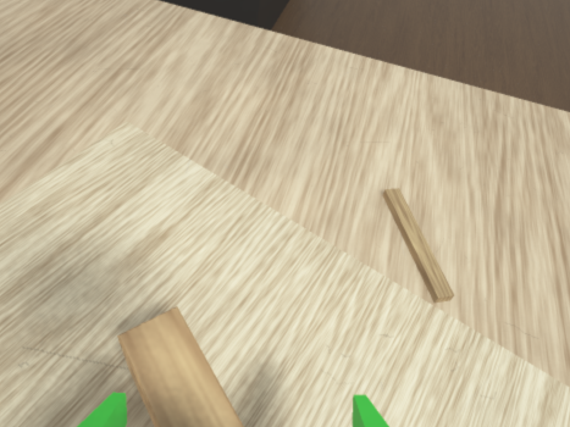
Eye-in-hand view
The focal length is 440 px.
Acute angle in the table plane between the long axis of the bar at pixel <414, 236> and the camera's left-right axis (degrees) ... 77
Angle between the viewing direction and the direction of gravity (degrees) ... 39
